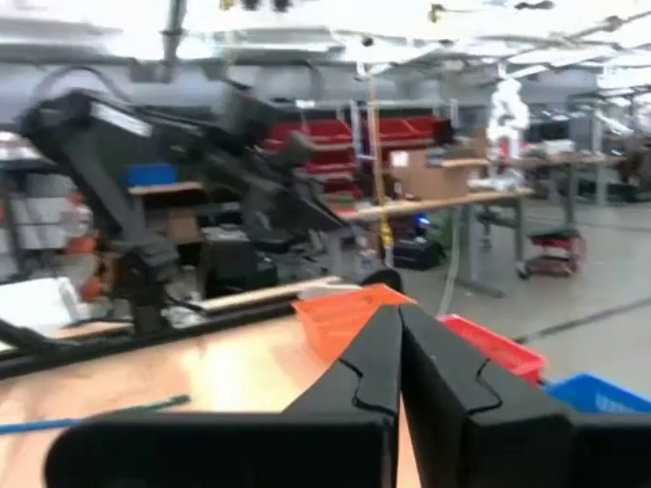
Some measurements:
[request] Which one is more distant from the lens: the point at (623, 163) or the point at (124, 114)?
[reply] the point at (623, 163)
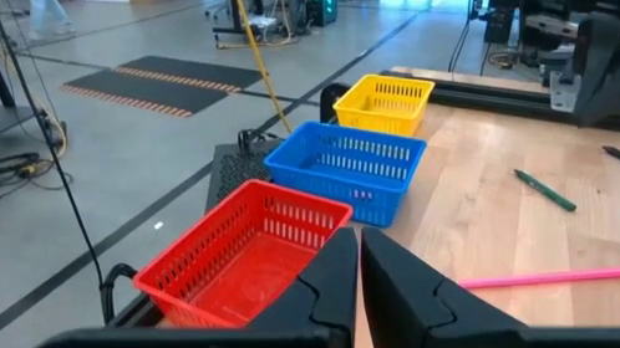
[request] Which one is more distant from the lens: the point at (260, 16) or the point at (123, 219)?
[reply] the point at (260, 16)
